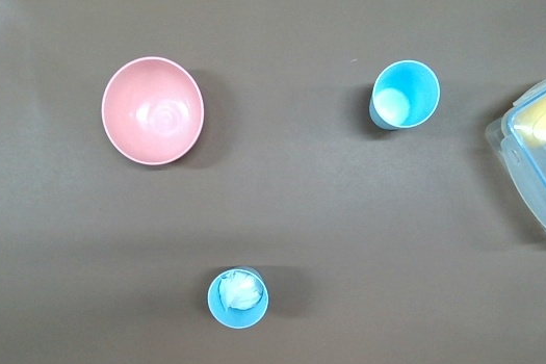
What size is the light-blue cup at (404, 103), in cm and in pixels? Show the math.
Physical size ≈ 8.6 cm
Opposite edges: (404, 60), (404, 128)
Apparent size = 128 - 60 = 68 px
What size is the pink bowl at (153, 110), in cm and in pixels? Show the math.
Physical size ≈ 13.6 cm
Opposite edges: (152, 57), (152, 164)
Apparent size = 164 - 57 = 107 px
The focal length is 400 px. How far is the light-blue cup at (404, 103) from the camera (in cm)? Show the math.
Distance from the camera = focal length · physical size / apparent size = 400 · 8.6 / 68 = 50.6 cm
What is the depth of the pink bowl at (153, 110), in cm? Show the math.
Distance from the camera = focal length · physical size / apparent size = 400 · 13.6 / 107 = 50.8 cm
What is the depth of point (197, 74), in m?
0.555
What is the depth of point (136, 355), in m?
0.610
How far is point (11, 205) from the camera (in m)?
0.594
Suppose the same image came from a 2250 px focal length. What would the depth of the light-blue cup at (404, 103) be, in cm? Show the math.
Distance from the camera = focal length · physical size / apparent size = 2250 · 8.6 / 68 = 284.6 cm
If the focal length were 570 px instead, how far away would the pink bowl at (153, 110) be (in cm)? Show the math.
Distance from the camera = focal length · physical size / apparent size = 570 · 13.6 / 107 = 72.4 cm
